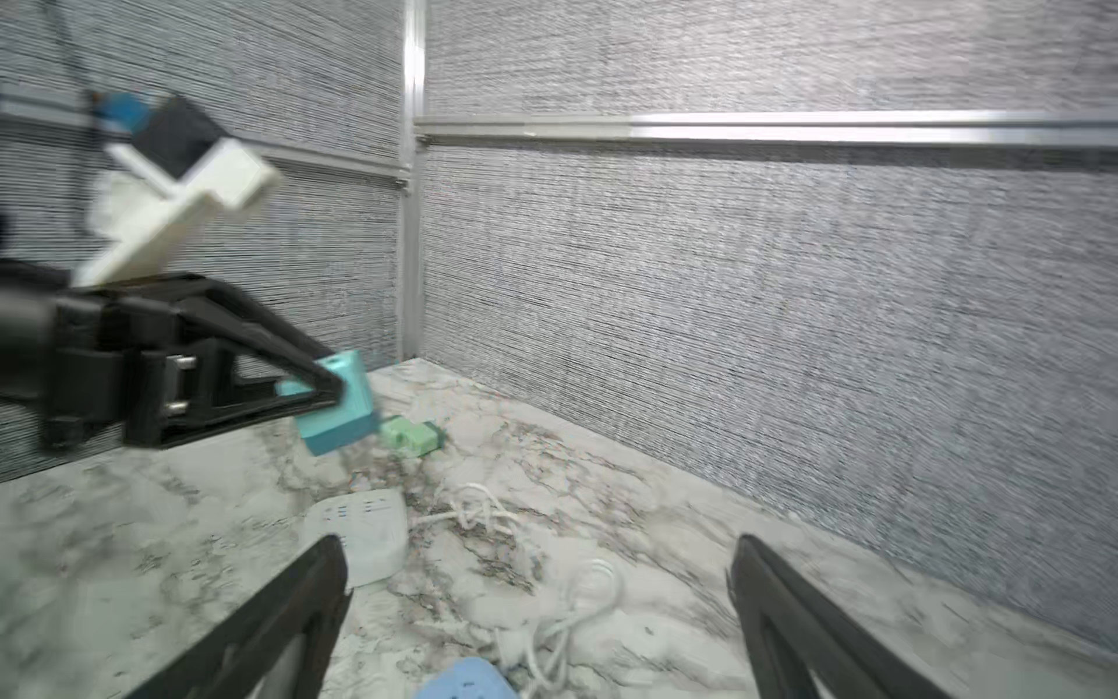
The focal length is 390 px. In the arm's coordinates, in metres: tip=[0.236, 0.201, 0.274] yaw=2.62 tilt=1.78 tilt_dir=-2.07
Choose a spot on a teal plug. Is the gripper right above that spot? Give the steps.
Teal plug: at (332, 428)
Where the gripper would land: below the image
Error right in the image: about -0.115 m
Error up in the image: about 0.112 m
Image right, in the arm's axes = (cos(yaw), sin(yaw)) = (cos(2.62), sin(2.62)) = (-0.867, 0.498)
Image up, in the arm's axes = (-sin(yaw), cos(yaw)) = (-0.498, -0.867)
Move = error right * image right + error up * image up = -0.115 * (-0.867, 0.498) + 0.112 * (-0.498, -0.867) = (0.044, -0.154) m
New position = tip + move = (0.236, 0.201) + (0.044, -0.154) = (0.280, 0.047) m
Length of the move = sqrt(0.044^2 + (-0.154)^2) = 0.160 m
Lined up (within 0.02 m)? 0.160 >= 0.02, so no
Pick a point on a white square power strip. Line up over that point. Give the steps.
White square power strip: at (367, 518)
Where the gripper would land: below the image
Error right in the image: about -0.182 m
Error up in the image: about 0.285 m
Image right, in the arm's axes = (cos(yaw), sin(yaw)) = (cos(2.62), sin(2.62)) = (-0.867, 0.498)
Image up, in the arm's axes = (-sin(yaw), cos(yaw)) = (-0.498, -0.867)
Move = error right * image right + error up * image up = -0.182 * (-0.867, 0.498) + 0.285 * (-0.498, -0.867) = (0.016, -0.338) m
New position = tip + move = (0.236, 0.201) + (0.016, -0.338) = (0.252, -0.137) m
Length of the move = sqrt(0.016^2 + (-0.338)^2) = 0.338 m
Already lined up (within 0.02 m)? 0.338 >= 0.02, so no
